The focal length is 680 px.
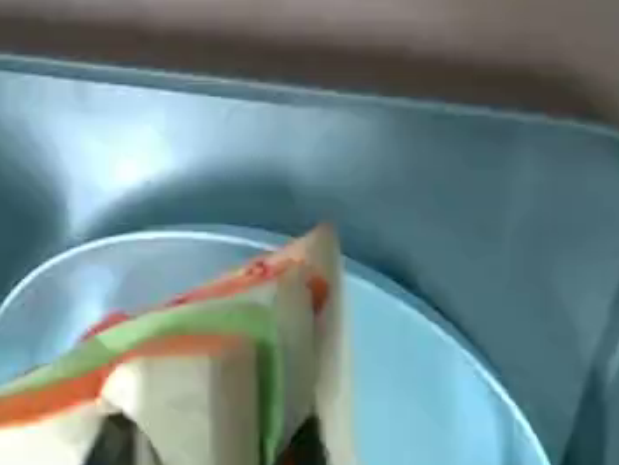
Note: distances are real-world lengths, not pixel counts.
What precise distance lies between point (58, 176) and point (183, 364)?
0.093 m

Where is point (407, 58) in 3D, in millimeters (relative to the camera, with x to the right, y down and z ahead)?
(22, -40, 158)

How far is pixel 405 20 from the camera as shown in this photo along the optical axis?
0.507 feet

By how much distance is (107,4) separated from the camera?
170 mm

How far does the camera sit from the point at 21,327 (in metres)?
0.198

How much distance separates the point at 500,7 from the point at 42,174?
0.136m

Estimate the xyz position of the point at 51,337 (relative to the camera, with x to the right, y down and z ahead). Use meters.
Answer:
(-0.081, 0.033, 0.207)

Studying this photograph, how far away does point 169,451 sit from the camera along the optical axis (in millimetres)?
136

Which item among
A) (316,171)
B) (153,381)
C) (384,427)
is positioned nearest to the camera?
(153,381)

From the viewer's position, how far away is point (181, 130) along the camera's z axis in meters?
0.180

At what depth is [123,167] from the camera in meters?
0.191

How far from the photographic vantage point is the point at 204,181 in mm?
187

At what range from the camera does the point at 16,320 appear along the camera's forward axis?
0.638 feet

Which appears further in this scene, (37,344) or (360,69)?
(37,344)

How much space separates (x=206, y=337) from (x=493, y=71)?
87mm

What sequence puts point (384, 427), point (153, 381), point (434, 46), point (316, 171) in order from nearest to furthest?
point (153, 381), point (434, 46), point (316, 171), point (384, 427)

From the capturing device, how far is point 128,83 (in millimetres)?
175

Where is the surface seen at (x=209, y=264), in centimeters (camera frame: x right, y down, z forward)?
(-2.8, 0.9, 18.6)

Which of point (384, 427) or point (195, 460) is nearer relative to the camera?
point (195, 460)

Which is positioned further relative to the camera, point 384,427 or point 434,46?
point 384,427

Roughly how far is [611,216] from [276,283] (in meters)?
0.081

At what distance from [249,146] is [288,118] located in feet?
0.046
